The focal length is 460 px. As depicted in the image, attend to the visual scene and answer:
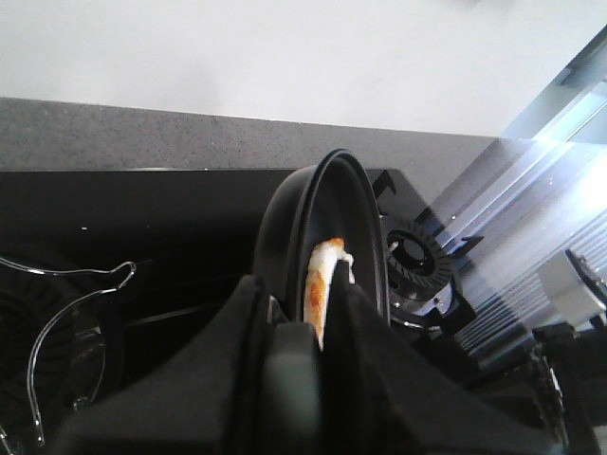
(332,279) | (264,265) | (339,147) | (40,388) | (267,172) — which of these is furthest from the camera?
(339,147)

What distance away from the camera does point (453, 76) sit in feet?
2.58

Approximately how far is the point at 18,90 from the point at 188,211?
0.666 ft

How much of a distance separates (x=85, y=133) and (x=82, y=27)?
0.11 metres

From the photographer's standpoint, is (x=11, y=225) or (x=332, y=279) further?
(x=11, y=225)

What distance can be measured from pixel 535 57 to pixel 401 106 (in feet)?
0.92

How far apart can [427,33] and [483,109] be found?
310 millimetres

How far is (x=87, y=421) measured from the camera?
5.6 cm

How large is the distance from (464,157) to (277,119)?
463 mm

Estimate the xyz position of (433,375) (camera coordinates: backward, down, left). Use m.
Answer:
(-0.078, 0.028, -0.022)

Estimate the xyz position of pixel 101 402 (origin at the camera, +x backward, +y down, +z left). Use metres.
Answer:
(-0.062, 0.026, 0.027)

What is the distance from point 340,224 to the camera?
0.30m

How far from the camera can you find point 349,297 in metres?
0.11

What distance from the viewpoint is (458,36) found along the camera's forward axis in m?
0.71

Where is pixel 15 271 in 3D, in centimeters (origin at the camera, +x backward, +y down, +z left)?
(-31.5, 4.4, 19.4)

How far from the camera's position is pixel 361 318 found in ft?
0.33

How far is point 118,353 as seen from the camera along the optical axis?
342 millimetres

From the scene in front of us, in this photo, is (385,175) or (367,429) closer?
(367,429)

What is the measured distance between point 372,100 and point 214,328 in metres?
0.69

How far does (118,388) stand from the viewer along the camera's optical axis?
330mm

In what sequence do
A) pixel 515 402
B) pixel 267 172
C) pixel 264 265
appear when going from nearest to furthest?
pixel 264 265 < pixel 515 402 < pixel 267 172

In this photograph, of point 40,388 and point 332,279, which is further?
point 40,388

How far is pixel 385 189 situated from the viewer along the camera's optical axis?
0.61m
